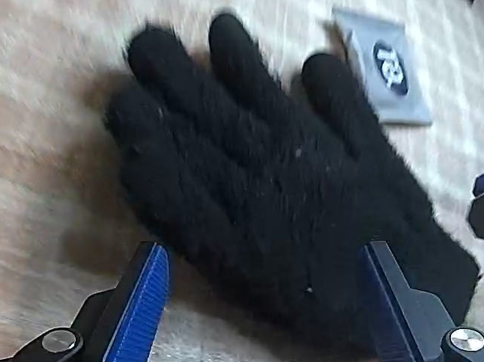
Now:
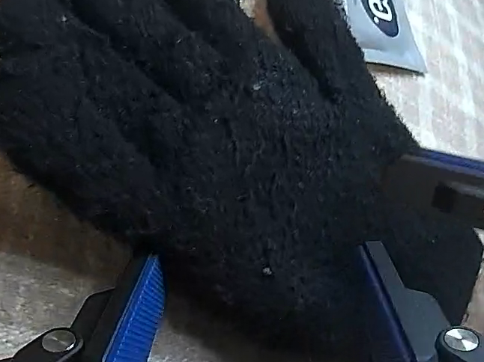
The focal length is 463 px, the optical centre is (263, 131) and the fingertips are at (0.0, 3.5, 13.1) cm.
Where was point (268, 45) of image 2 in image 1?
[304, 116]
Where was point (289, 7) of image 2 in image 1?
[319, 84]
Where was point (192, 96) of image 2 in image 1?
[252, 163]
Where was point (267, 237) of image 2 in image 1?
[309, 264]
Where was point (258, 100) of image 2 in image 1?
[299, 162]
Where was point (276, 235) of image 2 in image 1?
[315, 263]
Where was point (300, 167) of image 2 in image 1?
[332, 211]
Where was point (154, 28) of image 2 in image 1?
[221, 112]
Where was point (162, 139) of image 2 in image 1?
[233, 197]
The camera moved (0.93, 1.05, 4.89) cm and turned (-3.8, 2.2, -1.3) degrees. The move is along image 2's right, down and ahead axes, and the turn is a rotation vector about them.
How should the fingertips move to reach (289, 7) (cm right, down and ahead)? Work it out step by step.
In image 1: (319, 84)
Lens distortion: small
With the camera's turn undone = (319, 84) rotated by (3.8, -2.2, 1.3) degrees = (303, 54)
Shift in y = 54 − 7 = 47 px
Pixels from centre = 54 − 131 = -77 px
Depth = (focal length × move down − pixels from centre × move ahead) / shift = (463 × 1.05 − (-77) × 4.89) / 47 = (486.15 − (-376.53)) / 47 = 862.68 / 47 = 18.4 cm
Right of the camera ≈ 1.0 cm
Down from the camera ≈ -5.1 cm
Offset = (right, down, depth) − fingertips = (1.0, -5.1, 18.4) − (0.0, 3.5, 13.1) = (1.0, -8.6, 5.3) cm
Is that point where the fingertips would close? no
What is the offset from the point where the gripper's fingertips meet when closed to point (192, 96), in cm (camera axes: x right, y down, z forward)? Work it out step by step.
In image 1: (252, 163)
Lens distortion: small
With the camera's turn undone = (252, 163) rotated by (3.8, -2.2, 1.3) degrees = (234, 132)
Shift in x = 234 − 192 = 42 px
Pixels from centre = 234 − 263 = -29 px
Depth = (focal length × move right − pixels from centre × move ahead) / shift = (463 × 0.93 − (-29) × 4.89) / 42 = (430.59 − (-141.81)) / 42 = 572.4 / 42 = 13.6 cm
Right of the camera = (x − centre x) × depth / focal length = (192 − 263) × 13.6 / 463 = -2.1 cm
Down from the camera = (y − centre y) × depth / focal length = (96 − 131) × 13.6 / 463 = -1.0 cm
Offset = (right, down, depth) − fingertips = (-2.1, -1.0, 13.6) − (0.0, 3.5, 13.1) = (-2.1, -4.5, 0.5) cm
Is that point where the fingertips would close? no
